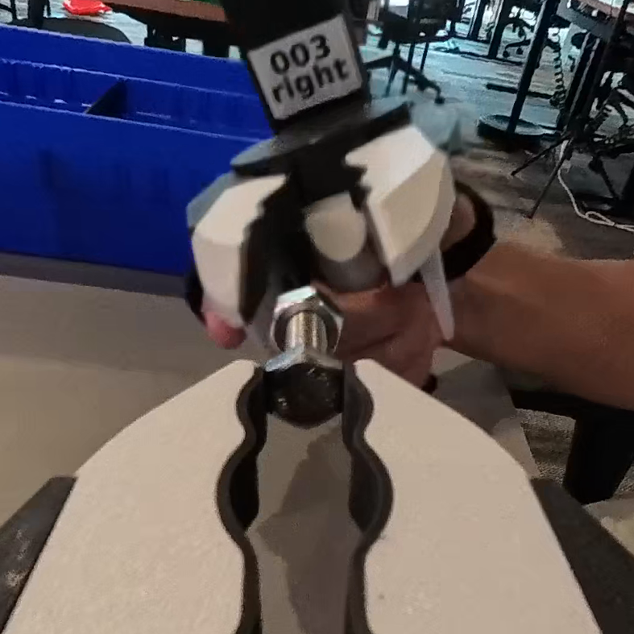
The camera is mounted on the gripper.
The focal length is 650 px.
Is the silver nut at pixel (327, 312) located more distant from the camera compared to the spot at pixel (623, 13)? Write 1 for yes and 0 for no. 0
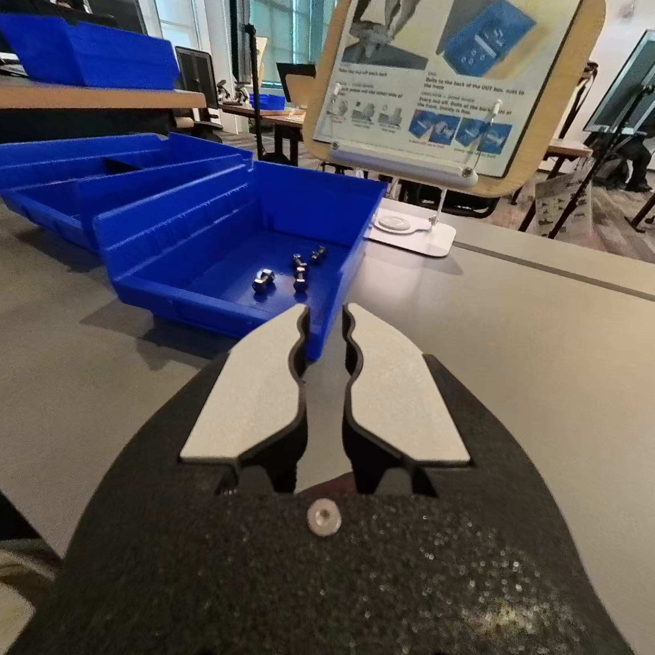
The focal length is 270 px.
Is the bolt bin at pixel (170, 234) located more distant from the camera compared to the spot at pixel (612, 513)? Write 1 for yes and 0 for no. 1
